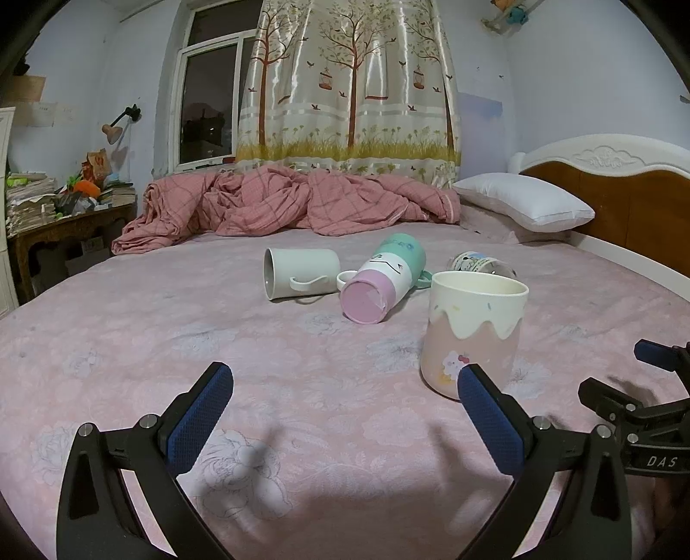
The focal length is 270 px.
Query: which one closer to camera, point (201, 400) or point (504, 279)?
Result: The nearer one is point (201, 400).
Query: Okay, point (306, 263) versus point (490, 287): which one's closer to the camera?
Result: Point (490, 287), by the look of it.
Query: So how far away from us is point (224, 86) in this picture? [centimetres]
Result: Estimated at 122.8 centimetres.
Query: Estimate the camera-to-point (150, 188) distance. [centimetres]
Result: It's about 79.9 centimetres away.
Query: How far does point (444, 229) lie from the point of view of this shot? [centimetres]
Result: Close to 104.9 centimetres.
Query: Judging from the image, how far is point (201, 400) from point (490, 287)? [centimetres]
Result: They're about 22.8 centimetres apart.
